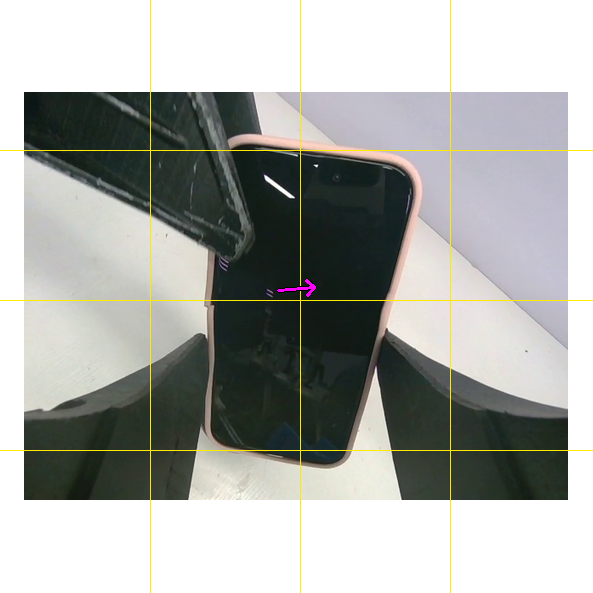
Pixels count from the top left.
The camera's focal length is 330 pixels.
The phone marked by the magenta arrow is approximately 7 centimetres in width.
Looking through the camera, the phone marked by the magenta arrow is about 13 centimetres away.
